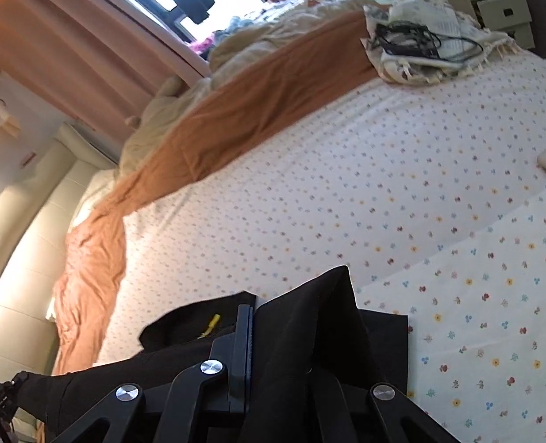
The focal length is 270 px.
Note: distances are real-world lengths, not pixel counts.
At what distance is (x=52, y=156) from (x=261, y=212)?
1.77 meters

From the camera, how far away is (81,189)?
58.34 inches

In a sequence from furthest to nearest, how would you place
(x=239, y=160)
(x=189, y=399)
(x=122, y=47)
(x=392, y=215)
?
(x=122, y=47), (x=239, y=160), (x=392, y=215), (x=189, y=399)

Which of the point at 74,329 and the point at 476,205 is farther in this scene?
the point at 74,329

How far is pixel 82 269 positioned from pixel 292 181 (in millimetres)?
804

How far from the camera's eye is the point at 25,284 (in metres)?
0.94

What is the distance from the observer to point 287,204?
1.442 feet

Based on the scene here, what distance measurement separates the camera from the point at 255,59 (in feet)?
2.12

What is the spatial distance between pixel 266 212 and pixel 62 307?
884 mm

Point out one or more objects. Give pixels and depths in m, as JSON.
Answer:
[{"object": "sheet", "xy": [412, 210], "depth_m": 0.286}]

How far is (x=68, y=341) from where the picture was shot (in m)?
0.70

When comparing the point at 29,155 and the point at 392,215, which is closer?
the point at 392,215

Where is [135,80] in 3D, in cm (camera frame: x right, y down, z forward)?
(-74.1, -80.7, 124.8)

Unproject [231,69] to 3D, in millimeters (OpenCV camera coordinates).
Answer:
(-106, -423, 671)

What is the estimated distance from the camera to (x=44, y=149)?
133.9 cm

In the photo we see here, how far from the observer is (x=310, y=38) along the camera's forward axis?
55.3 centimetres

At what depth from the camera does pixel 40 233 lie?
1140mm

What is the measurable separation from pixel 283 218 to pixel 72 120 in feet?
5.51
